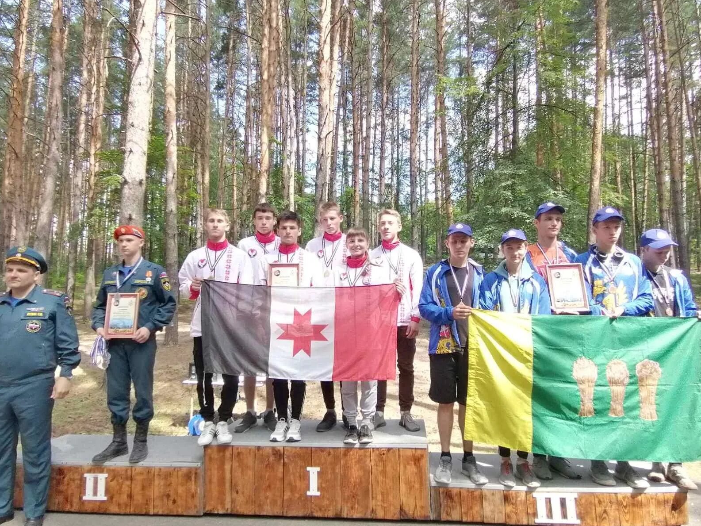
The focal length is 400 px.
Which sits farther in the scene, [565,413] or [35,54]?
[35,54]

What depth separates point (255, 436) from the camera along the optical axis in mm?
3540

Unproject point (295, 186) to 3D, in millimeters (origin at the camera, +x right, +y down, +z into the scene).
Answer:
(-2655, -3680, 19297)

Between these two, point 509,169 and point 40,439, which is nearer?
point 40,439

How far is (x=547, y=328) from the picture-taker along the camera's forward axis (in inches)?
128

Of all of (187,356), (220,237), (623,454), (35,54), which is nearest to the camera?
(623,454)

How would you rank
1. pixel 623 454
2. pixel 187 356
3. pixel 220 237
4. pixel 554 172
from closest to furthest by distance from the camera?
pixel 623 454
pixel 220 237
pixel 187 356
pixel 554 172

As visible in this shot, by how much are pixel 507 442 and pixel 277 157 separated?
2281 cm

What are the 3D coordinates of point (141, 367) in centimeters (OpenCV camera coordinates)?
(-179, 90, 344)

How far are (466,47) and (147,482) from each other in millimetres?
21130

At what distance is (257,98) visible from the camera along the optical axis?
72.8 feet

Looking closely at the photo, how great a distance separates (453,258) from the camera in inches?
134

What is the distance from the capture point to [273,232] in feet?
14.3

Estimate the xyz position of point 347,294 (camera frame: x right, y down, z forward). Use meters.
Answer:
(-0.03, 0.29, 3.62)

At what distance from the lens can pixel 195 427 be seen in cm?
456

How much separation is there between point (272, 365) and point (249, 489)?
3.29 feet

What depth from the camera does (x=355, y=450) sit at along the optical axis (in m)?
3.30

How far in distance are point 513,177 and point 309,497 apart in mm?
8800

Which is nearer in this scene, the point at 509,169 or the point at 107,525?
the point at 107,525

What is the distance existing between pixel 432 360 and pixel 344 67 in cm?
2015

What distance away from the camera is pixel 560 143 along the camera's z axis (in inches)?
422

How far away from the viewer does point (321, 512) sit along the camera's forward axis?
3.25 m

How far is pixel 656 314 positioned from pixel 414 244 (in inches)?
404
